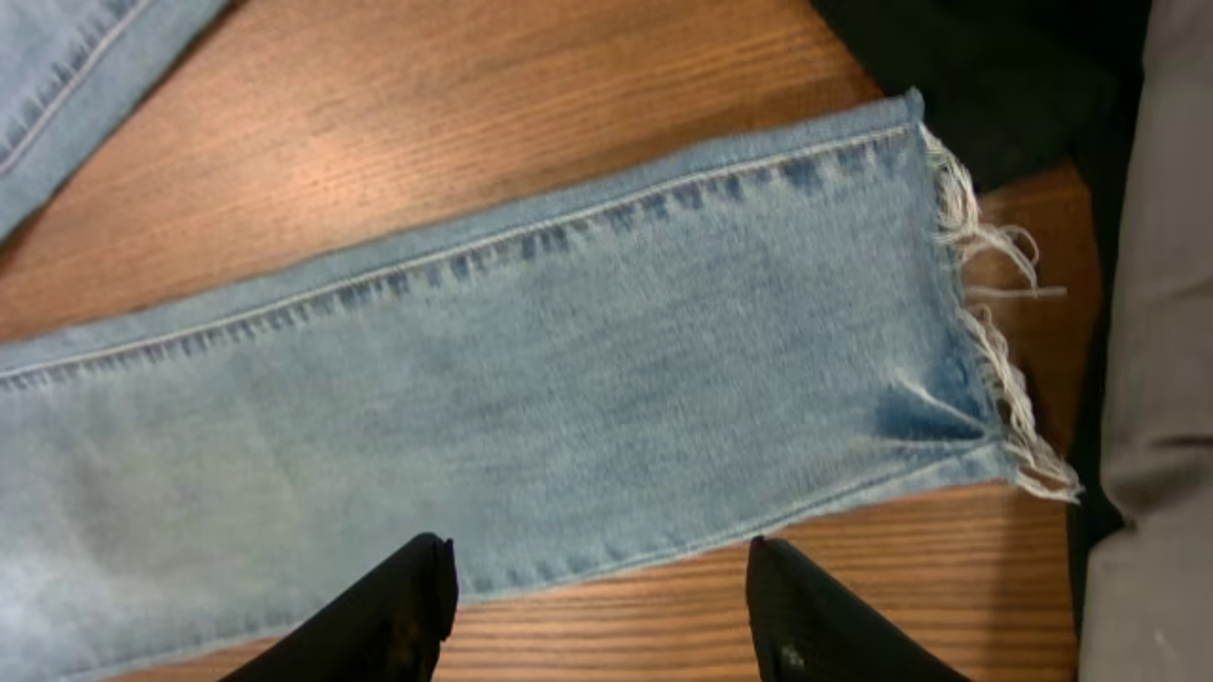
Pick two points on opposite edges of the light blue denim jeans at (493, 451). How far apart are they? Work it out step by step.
Actual size ≈ 15.5 cm
Opposite edges: (443, 225), (524, 589)
Size in the image = √((524 - 443)² + (589 - 225)²) = 373 px
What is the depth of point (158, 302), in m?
0.275
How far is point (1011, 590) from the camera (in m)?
0.212
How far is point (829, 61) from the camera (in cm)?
18.0
